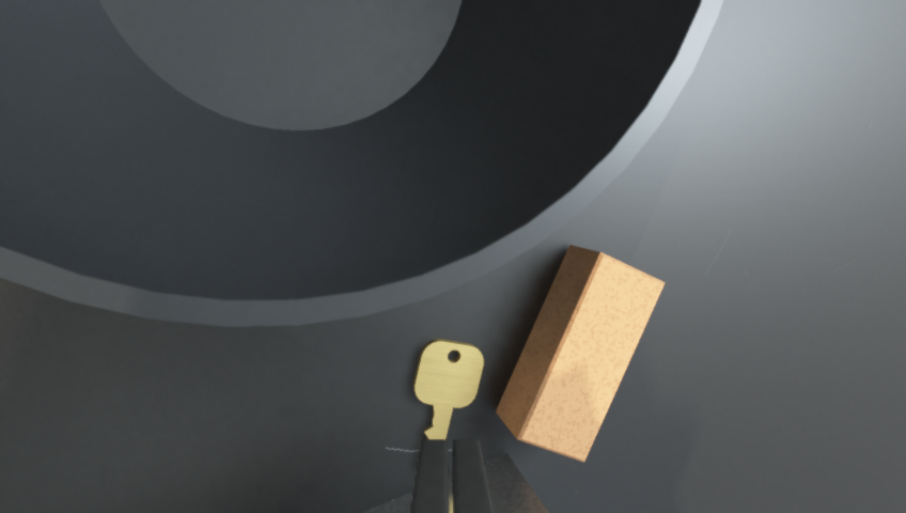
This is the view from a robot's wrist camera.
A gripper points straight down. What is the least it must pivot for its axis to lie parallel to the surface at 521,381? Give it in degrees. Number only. 0
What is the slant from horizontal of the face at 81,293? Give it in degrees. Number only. 0
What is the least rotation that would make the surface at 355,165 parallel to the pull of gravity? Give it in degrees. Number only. 37
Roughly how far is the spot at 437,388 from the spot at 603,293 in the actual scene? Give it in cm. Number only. 5.4
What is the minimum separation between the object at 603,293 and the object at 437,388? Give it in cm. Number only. 0.9
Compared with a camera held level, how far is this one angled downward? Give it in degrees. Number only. 74
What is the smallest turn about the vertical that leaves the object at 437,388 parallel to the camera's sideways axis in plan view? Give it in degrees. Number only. 77
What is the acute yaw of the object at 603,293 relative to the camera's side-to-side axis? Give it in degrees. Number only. 66
